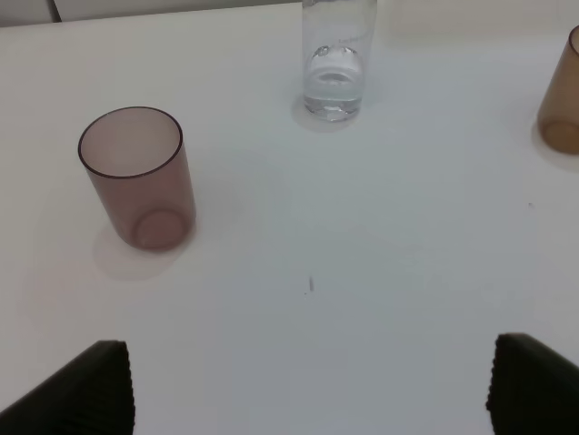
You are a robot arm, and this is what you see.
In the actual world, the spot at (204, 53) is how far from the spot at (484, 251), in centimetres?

About 35.5 centimetres

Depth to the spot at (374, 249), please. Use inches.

About 16.6 inches

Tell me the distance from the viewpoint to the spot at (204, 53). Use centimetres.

About 59.1 centimetres

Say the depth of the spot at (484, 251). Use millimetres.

About 421 millimetres

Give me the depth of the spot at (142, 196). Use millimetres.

About 364 millimetres

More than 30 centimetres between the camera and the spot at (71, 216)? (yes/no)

Yes

